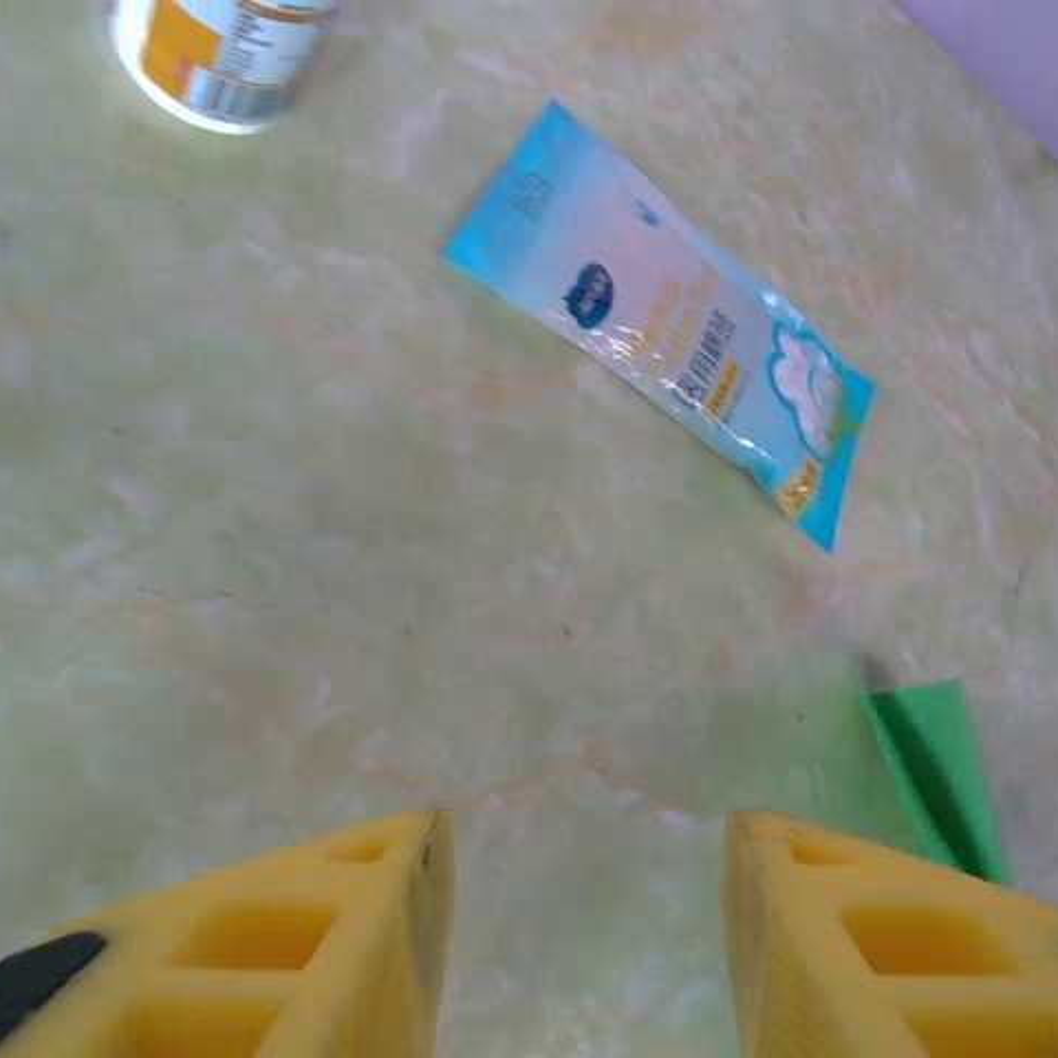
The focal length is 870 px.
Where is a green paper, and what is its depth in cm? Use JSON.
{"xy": [922, 726], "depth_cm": 33.2}
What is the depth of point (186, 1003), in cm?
5.8
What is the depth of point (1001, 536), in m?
0.428
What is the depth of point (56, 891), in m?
0.186
